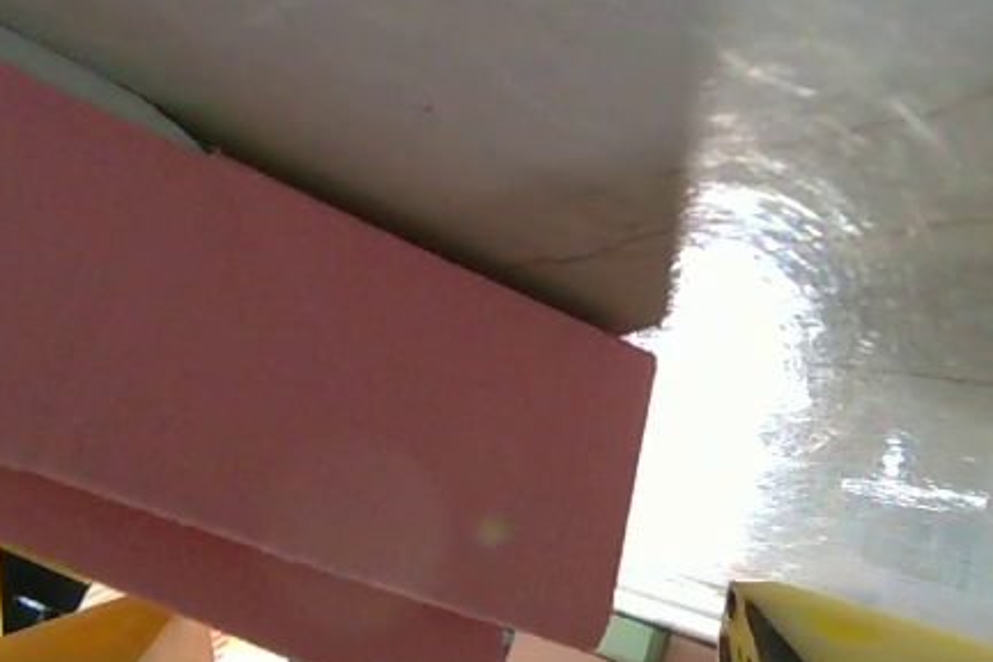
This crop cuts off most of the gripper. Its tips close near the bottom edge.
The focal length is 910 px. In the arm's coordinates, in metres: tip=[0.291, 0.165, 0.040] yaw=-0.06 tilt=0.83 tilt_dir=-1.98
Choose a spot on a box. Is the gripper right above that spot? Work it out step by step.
Box: pixel (182, 357)
Going straight down, the gripper lands at: (553, 371)
Error right in the picture ≈ -0.026 m
Error up in the picture ≈ 0.033 m
Picture right, in the arm's axes = (cos(yaw), sin(yaw)) = (cos(-0.06), sin(-0.06)) = (0.998, -0.060)
Picture up, in the arm's axes = (-sin(yaw), cos(yaw)) = (0.060, 0.998)
Move = error right × picture right + error up × picture up = -0.026 × (0.998, -0.060) + 0.033 × (0.060, 0.998) = (-0.024, 0.034) m
Target = tip + move = (0.291, 0.165) + (-0.024, 0.034) = (0.267, 0.199) m
Length of the move = √((-0.024)² + 0.034²) = 0.042 m
Lined up (within 0.02 m)? 0.042 ≥ 0.02, so no
